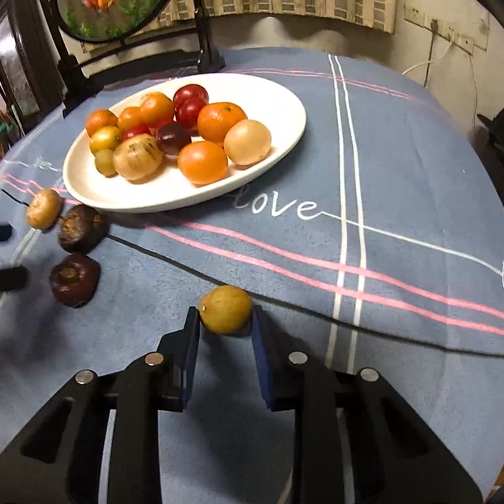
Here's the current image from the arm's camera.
Query: If fog creeps into the image from the top edge, which of the tan round fruit near column 224, row 308 or the round red fruit near column 190, row 91 is swallowed first?
Result: The round red fruit.
Query: If they were exactly equal in size, which would fill more of the frame: the tan round fruit near column 224, row 308 or the dark purple fruit near column 172, row 137?
Result: The tan round fruit.
